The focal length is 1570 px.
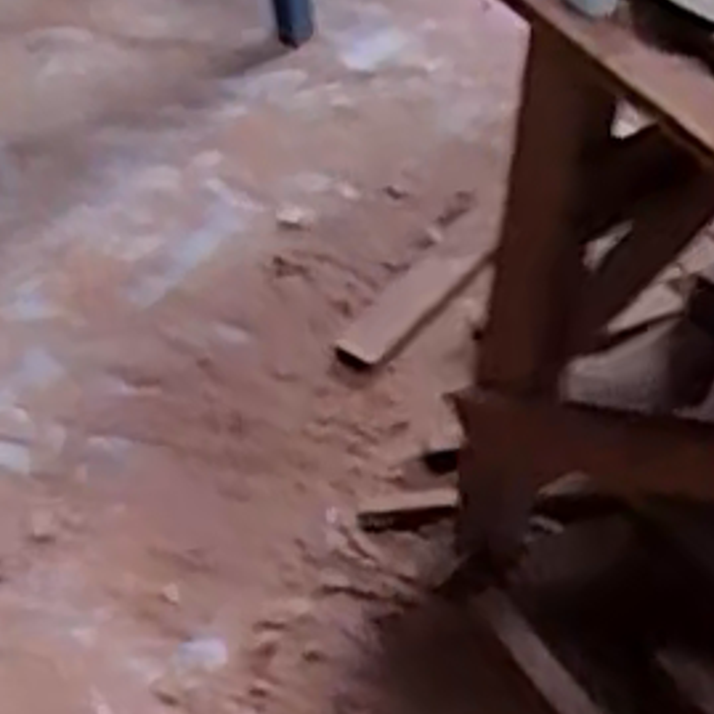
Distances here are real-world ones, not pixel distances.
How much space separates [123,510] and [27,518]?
0.299ft

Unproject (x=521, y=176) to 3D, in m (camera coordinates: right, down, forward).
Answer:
(0.125, -0.137, 1.197)

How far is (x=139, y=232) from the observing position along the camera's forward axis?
6.022 feet

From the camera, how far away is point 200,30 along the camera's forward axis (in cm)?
202.9

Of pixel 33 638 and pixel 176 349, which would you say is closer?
pixel 33 638

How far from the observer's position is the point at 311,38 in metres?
2.088

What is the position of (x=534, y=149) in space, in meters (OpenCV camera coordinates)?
(0.133, -0.154, 1.176)

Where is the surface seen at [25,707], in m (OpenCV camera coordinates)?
(-0.293, 0.311, 1.401)

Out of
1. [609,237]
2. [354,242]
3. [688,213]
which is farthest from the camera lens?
[354,242]

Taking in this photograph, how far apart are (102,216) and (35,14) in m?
0.351

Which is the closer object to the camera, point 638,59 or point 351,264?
point 638,59

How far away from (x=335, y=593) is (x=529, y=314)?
0.372 meters

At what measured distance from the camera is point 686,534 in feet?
5.019

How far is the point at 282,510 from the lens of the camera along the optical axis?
1546 millimetres

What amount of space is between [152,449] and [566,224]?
553 millimetres

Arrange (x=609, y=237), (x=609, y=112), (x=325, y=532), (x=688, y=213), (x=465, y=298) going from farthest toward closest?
(x=465, y=298), (x=325, y=532), (x=688, y=213), (x=609, y=237), (x=609, y=112)

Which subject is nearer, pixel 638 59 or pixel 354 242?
pixel 638 59

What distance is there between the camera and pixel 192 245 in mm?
1825

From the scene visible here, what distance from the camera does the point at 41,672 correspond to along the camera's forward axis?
1.438 meters

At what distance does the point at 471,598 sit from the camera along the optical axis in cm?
147.0

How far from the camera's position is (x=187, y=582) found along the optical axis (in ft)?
4.910

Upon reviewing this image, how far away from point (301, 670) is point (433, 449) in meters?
0.282

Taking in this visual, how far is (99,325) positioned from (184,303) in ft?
0.310
